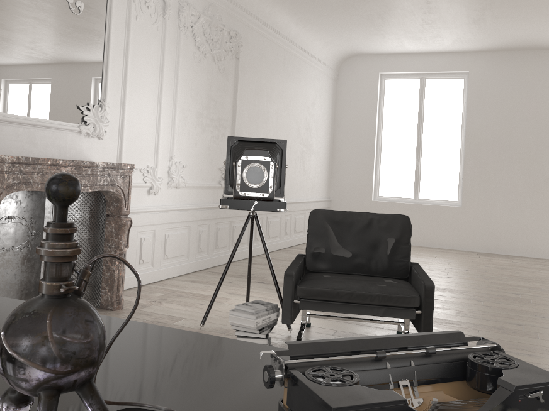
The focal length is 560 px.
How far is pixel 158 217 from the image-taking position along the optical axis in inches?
235

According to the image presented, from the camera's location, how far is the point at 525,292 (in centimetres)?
664

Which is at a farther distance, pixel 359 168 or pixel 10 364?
pixel 359 168

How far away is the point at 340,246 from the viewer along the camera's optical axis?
4334 mm

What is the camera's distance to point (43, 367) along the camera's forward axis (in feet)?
1.98

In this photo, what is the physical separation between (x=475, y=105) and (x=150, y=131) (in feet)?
23.2

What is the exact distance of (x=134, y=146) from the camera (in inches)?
217

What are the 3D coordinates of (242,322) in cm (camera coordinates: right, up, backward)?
(-20, -72, -353)

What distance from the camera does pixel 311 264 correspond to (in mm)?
4342

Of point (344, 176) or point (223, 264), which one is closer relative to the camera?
point (223, 264)

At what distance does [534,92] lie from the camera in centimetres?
1006

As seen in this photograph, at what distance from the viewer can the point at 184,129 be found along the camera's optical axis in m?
6.33

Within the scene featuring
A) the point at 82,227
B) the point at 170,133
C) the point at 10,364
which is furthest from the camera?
the point at 170,133

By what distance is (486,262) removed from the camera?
9.13 m

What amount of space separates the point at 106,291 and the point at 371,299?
2.37m

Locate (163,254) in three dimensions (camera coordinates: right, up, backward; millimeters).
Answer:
(-1212, -535, -6152)

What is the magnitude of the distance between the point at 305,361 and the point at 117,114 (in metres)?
4.91

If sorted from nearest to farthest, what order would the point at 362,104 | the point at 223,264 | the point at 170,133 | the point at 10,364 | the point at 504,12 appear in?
the point at 10,364, the point at 170,133, the point at 223,264, the point at 504,12, the point at 362,104

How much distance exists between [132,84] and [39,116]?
1.21m

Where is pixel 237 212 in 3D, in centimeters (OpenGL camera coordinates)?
(-51, -10, -767)

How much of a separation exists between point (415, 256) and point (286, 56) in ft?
12.9

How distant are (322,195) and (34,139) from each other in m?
7.35

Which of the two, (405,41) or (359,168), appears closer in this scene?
(405,41)
